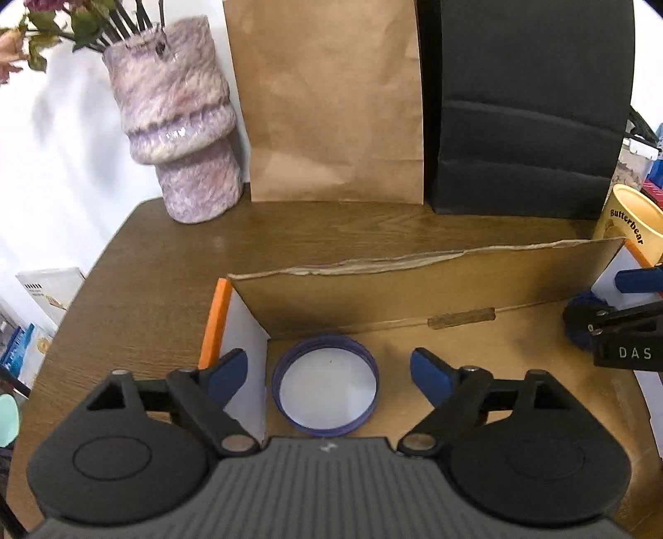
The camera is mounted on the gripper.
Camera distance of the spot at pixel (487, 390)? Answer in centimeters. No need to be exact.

About 8 centimeters from the camera.

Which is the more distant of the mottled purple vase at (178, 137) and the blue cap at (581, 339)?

I'd go with the mottled purple vase.

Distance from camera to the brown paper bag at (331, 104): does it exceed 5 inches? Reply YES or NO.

YES

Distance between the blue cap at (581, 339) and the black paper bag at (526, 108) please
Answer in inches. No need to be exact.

That's roughly 9 inches.

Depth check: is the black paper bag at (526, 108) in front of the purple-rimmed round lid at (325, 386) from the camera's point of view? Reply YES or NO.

NO

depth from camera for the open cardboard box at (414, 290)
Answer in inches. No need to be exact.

8 inches from the camera.

